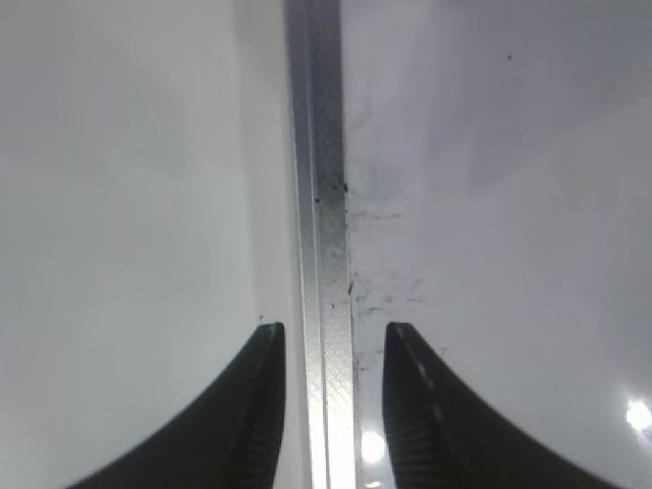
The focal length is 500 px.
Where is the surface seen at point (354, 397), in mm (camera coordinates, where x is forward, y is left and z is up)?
(186, -10, -63)

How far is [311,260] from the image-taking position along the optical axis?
175mm

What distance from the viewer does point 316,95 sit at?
6.44 inches

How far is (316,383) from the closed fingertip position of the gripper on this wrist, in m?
0.069

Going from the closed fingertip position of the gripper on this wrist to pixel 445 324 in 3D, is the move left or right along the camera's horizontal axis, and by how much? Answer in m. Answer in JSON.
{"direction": "right", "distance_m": 0.041}

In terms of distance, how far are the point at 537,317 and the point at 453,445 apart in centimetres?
12.9

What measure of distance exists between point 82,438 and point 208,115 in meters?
0.124

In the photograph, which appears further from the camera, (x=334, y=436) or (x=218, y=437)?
(x=334, y=436)

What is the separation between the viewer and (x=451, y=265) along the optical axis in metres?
0.178

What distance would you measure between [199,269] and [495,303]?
0.107 metres

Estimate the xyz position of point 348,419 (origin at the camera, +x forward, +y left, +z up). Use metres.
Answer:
(0.189, -0.009, -0.072)

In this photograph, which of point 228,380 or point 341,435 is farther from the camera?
point 341,435

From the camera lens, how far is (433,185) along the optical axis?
17.2 cm

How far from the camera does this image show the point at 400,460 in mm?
100

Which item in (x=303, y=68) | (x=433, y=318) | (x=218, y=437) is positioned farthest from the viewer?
(x=433, y=318)

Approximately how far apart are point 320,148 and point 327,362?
7.8 cm

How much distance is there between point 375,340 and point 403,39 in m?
0.104

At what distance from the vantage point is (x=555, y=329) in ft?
0.609

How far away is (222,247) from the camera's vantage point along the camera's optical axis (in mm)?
174

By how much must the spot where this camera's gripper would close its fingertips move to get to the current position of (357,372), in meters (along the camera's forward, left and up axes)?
(0.065, -0.009, -0.018)

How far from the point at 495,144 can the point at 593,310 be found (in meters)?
0.073

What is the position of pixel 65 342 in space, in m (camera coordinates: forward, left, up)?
(0.176, 0.090, -0.040)

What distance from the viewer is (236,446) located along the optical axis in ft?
0.230

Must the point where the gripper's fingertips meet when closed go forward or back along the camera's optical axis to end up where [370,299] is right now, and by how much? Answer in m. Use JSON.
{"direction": "forward", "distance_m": 0.059}

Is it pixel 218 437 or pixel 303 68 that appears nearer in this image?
pixel 218 437

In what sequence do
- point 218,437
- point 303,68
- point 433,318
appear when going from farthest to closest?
point 433,318 > point 303,68 > point 218,437

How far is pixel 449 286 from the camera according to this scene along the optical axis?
0.180 m
